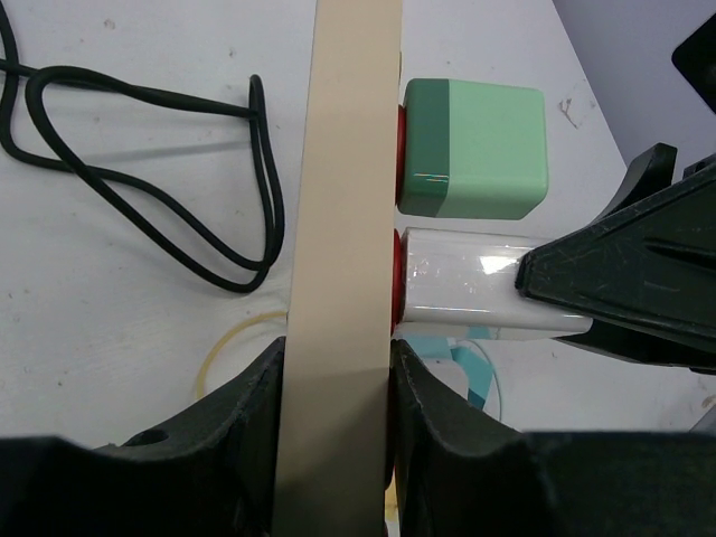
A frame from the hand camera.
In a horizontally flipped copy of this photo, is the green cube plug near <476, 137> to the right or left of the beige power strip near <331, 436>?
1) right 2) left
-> 2)
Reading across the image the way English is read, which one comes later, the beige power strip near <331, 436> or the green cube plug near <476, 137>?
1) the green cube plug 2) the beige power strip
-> 1)
